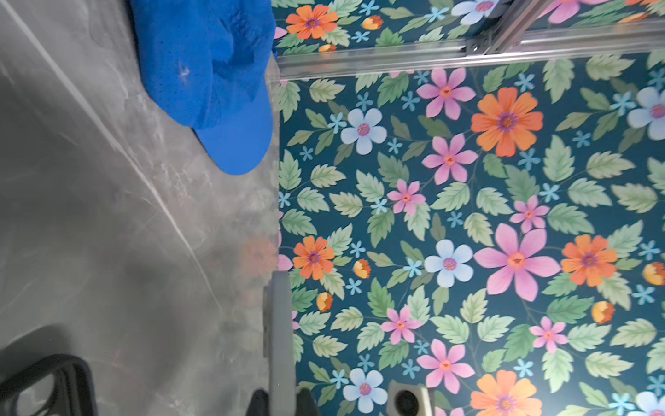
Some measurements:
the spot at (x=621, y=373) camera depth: 62.7 cm
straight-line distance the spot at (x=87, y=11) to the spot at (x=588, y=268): 78.7 cm
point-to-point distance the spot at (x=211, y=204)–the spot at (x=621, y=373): 77.5 cm
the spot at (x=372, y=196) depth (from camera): 65.6 cm
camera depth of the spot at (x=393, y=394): 26.9 cm
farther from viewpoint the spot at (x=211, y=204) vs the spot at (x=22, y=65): the spot at (x=211, y=204)
